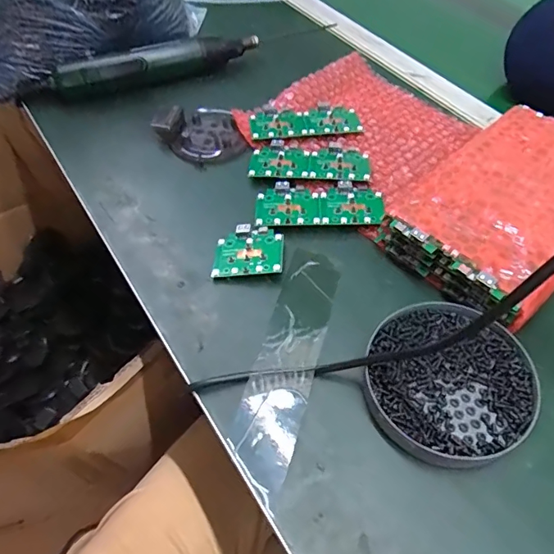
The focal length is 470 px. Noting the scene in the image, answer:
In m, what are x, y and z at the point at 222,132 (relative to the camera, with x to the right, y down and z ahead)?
(-0.058, -0.155, 0.509)

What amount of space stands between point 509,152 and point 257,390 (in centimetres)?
30.1

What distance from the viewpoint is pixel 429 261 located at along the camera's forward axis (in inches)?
14.96

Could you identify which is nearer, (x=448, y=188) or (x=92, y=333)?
(x=448, y=188)

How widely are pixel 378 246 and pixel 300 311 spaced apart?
9.8 cm

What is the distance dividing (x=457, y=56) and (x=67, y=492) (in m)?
0.951

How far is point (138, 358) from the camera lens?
46.5 cm

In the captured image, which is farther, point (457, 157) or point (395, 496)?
point (457, 157)

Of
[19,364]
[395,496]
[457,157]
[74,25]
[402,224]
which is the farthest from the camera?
[19,364]

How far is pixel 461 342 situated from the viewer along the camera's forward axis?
13.50 inches

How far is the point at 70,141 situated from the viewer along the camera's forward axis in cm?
50.0

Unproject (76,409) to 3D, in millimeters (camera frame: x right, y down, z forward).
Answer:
(-183, 121, 434)

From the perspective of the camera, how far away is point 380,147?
0.492m

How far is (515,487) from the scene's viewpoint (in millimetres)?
299

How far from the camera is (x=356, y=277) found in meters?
0.402

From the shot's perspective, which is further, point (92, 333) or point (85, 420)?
point (92, 333)

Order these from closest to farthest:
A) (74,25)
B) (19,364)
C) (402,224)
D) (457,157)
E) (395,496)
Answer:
1. (395,496)
2. (402,224)
3. (457,157)
4. (74,25)
5. (19,364)

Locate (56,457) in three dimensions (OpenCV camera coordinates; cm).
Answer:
(-21.8, 17.9, 47.1)

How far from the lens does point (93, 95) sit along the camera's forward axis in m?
0.529

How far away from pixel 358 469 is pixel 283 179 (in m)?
0.271

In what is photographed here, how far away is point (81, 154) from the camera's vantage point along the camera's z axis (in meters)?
0.488

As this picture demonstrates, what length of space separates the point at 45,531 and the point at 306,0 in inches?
32.83

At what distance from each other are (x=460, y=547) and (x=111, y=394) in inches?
12.50
